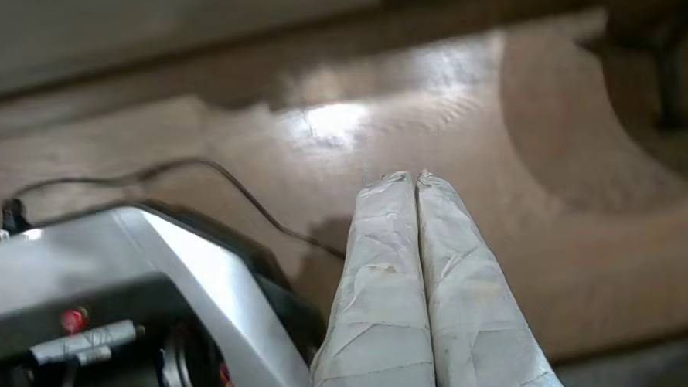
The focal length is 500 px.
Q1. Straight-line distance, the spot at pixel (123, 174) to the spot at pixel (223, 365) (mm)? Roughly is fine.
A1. 387

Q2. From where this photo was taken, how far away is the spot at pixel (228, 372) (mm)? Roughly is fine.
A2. 712

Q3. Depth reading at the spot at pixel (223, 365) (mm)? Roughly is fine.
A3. 710

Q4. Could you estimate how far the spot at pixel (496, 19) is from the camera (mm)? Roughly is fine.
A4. 879

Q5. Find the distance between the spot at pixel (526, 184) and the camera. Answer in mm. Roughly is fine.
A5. 912

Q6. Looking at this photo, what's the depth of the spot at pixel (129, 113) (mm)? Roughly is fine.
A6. 870

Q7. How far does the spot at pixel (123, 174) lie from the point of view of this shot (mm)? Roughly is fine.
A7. 879

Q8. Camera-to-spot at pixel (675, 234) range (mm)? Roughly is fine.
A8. 937

